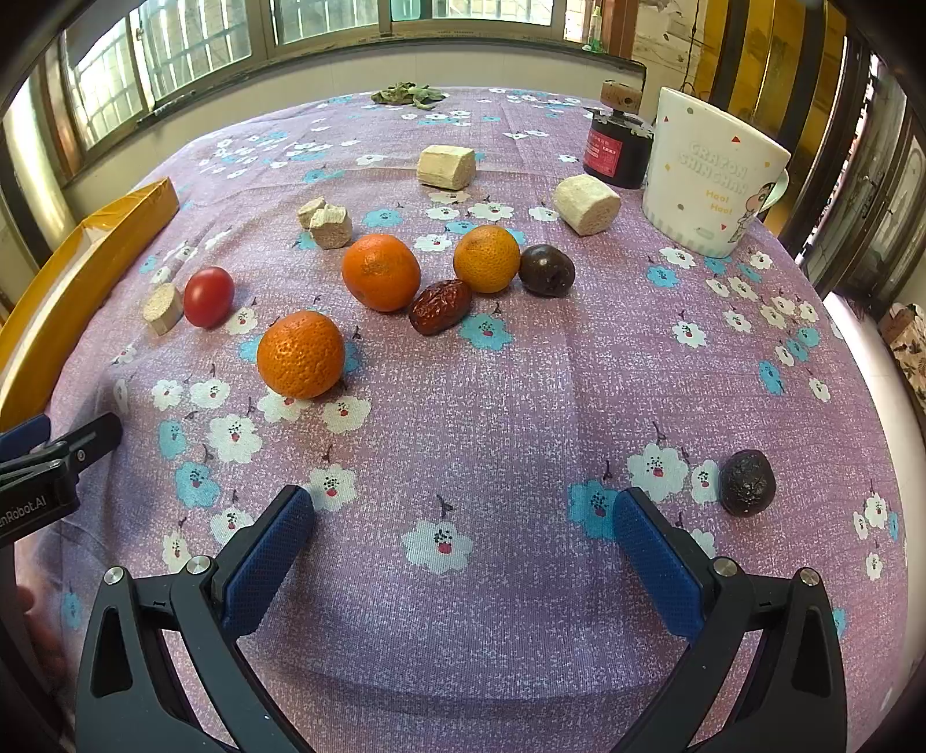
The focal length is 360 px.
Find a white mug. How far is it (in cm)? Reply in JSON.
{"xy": [715, 174], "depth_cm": 14.5}
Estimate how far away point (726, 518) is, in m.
0.103
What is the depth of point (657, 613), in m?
0.087
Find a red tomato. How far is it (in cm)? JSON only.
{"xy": [210, 288], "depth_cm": 14.3}
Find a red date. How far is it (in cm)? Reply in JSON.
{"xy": [441, 304], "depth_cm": 14.3}
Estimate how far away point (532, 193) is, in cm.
22.6
